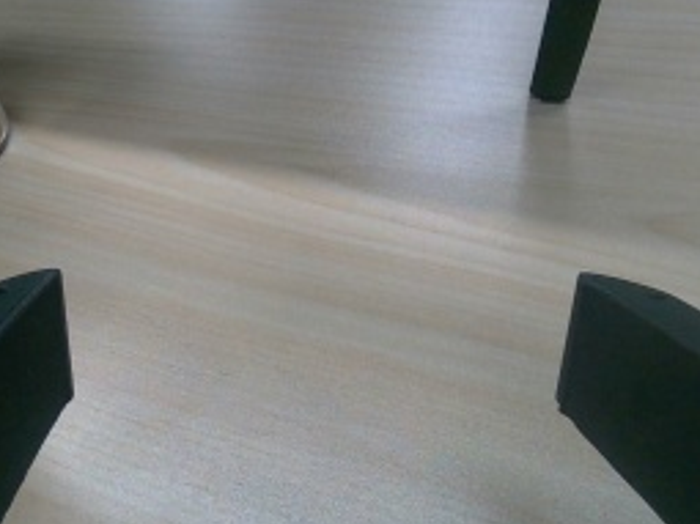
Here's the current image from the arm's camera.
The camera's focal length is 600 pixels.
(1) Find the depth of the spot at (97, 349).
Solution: 19.6 cm or so.
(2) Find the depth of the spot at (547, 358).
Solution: 19.5 cm or so.
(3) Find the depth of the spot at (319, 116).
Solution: 29.1 cm or so.
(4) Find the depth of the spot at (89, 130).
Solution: 28.8 cm or so.
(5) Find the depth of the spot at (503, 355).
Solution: 19.5 cm or so.
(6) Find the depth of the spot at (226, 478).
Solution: 16.5 cm or so.
